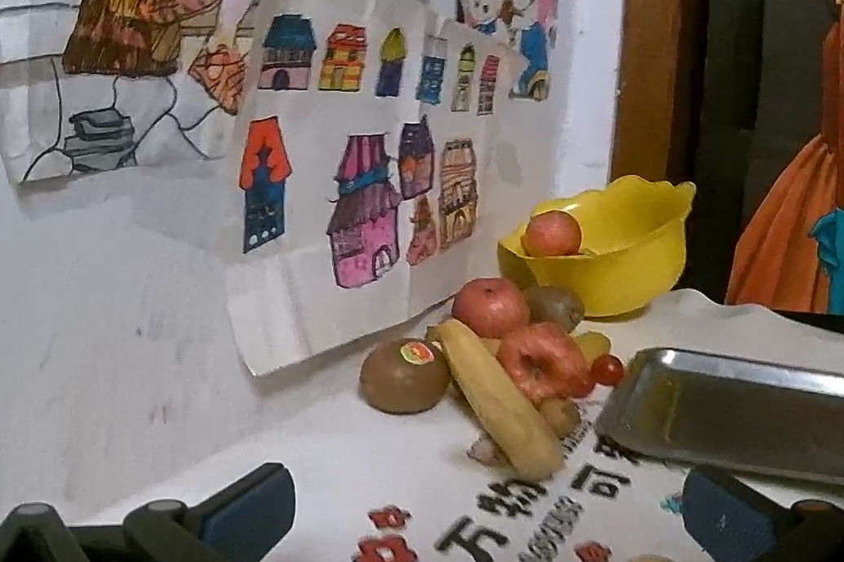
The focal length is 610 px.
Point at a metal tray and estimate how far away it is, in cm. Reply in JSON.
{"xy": [680, 406], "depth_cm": 46.9}
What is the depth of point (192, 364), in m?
0.32
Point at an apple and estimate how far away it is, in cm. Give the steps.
Location: (545, 362)
Edge pixels: (520, 327), (570, 398)
Apparent span = sqrt((570 - 520)^2 + (398 - 327)^2) = 87 px
Actual span: about 6.2 cm
Distance = focal length * actual span / apparent span = 610 * 6.2 / 87 = 43.5 cm
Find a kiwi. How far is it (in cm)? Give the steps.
Location: (403, 376)
Edge pixels: (360, 376), (450, 376)
Apparent span = 450 - 360 = 90 px
Actual span: about 6.3 cm
Distance = focal length * actual span / apparent span = 610 * 6.3 / 90 = 42.7 cm
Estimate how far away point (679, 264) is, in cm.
64.1
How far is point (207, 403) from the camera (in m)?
0.34
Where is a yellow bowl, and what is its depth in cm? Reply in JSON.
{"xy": [635, 247], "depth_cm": 58.0}
